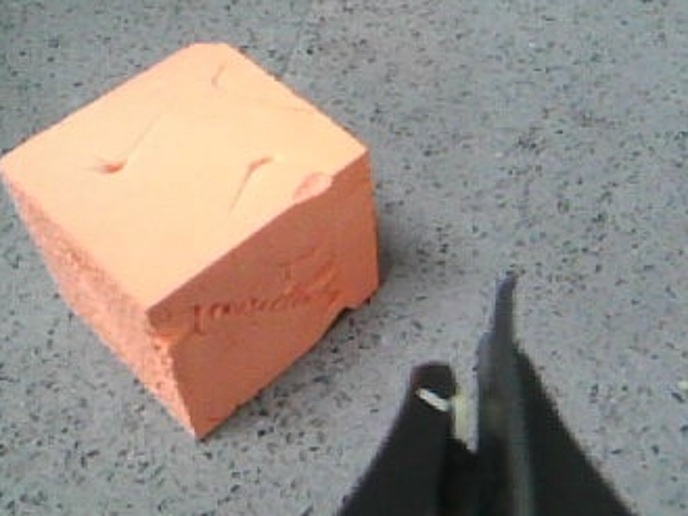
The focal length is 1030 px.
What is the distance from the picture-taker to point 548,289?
0.939 feet

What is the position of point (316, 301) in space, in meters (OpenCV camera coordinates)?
(-0.007, 0.011, 0.268)

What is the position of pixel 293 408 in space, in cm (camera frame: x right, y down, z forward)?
(-1.2, 3.8, 27.1)

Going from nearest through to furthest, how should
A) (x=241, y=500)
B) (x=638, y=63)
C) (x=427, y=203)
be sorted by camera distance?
(x=241, y=500)
(x=427, y=203)
(x=638, y=63)

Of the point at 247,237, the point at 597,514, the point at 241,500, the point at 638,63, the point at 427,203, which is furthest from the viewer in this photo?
the point at 638,63

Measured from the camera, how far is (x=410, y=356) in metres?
0.277

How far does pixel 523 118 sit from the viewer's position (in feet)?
1.068

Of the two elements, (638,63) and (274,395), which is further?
(638,63)

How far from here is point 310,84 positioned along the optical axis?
341 millimetres

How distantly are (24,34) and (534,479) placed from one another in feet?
1.048

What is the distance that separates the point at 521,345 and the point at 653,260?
4.9 cm

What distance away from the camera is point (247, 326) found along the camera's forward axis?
251 mm

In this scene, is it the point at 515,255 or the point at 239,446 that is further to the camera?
the point at 515,255

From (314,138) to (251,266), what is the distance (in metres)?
0.034

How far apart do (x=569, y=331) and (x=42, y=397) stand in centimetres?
13.8

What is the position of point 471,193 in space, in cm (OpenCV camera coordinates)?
(3.8, -1.9, 30.9)

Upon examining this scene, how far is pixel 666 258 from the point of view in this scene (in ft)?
0.949

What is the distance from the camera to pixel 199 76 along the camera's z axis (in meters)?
0.261

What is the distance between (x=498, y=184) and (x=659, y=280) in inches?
2.23

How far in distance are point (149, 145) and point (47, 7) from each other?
0.496 ft

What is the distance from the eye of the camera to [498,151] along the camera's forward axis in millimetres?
318

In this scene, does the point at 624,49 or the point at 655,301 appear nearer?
the point at 655,301

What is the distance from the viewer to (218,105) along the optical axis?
0.254 meters
